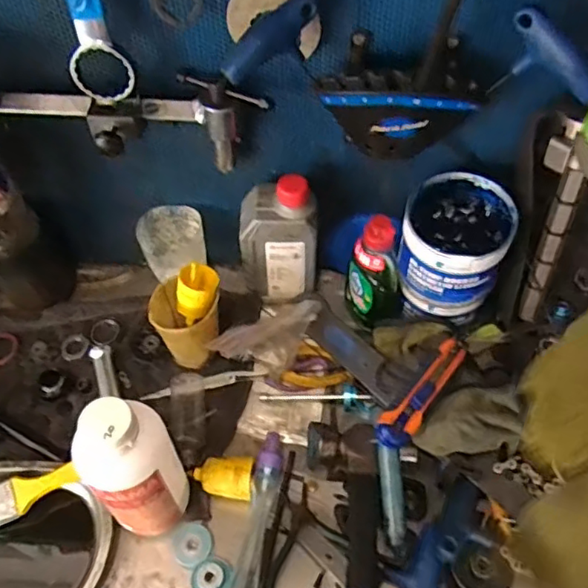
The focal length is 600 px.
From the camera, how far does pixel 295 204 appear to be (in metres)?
0.577

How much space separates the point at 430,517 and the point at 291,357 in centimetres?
21.2

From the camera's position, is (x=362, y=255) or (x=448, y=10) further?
(x=362, y=255)

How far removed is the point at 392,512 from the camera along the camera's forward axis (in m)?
0.549

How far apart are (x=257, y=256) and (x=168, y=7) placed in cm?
26.2

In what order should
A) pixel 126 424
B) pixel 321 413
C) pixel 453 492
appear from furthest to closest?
pixel 321 413
pixel 453 492
pixel 126 424

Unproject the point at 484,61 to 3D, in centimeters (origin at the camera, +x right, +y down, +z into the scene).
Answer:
(15.7, -19.1, 49.3)

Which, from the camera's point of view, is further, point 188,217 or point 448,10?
point 188,217

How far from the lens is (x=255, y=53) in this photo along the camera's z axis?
1.482 feet

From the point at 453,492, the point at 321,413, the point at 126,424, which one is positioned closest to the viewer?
the point at 126,424

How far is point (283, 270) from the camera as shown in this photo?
66.4 cm

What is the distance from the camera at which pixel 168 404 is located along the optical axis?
633 mm

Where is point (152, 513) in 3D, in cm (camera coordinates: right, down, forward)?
(-12.4, 19.2, 52.2)

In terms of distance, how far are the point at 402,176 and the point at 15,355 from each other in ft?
1.565

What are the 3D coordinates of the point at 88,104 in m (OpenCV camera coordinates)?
(-0.185, -0.171, 0.538)

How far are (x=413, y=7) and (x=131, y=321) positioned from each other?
0.436 metres

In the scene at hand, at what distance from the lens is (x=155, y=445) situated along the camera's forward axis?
464 millimetres

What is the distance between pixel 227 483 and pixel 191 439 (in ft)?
0.238

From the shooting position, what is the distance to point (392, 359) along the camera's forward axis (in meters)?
0.620

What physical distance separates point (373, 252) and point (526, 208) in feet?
0.492

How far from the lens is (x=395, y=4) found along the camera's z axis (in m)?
0.477

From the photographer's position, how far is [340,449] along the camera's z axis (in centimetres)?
58.1

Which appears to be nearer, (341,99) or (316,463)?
(341,99)
